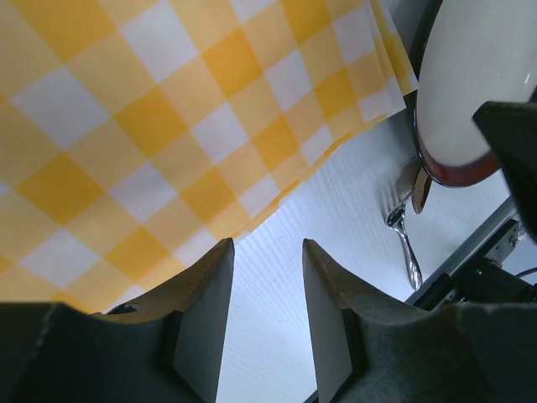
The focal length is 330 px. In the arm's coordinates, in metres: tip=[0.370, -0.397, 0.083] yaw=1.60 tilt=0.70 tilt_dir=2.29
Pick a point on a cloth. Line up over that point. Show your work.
Cloth: at (163, 122)
Going straight down, the gripper lands at: (213, 203)
Offset right in the image ≈ -0.023 m
Offset up in the image ≈ 0.050 m
Image right, in the arm's axes = (cos(yaw), sin(yaw)) = (cos(1.60), sin(1.60)) = (-0.029, 1.000)
Image up, in the arm's axes = (-sin(yaw), cos(yaw)) = (-1.000, -0.029)
Move = offset right × image right + offset up × image up = -0.023 × (-0.029, 1.000) + 0.050 × (-1.000, -0.029) = (-0.049, -0.024) m
Target = tip + move = (0.370, -0.397) + (-0.049, -0.024) = (0.321, -0.421) m
Distance to move = √((-0.049)² + (-0.024)²) = 0.055 m
Already lined up (within 0.02 m)? 0.055 ≥ 0.02, so no
